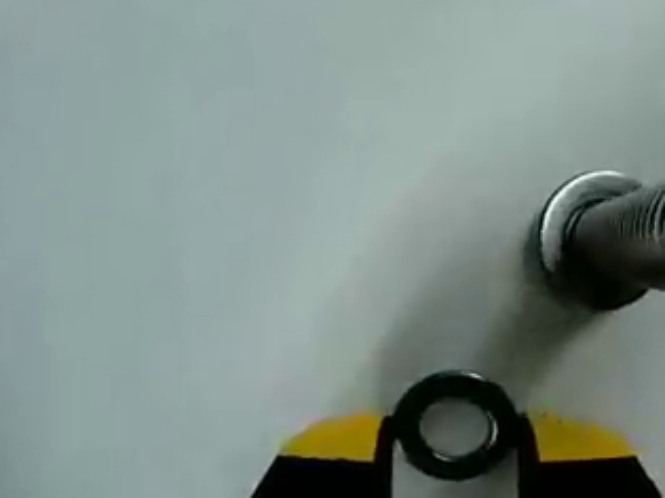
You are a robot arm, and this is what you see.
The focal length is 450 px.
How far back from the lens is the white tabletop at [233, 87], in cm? 14.5
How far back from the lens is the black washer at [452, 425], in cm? 12.4
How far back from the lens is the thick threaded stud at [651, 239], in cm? 5.7
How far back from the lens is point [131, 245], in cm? 15.6
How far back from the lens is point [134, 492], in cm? 16.1
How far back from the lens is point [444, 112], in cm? 12.5
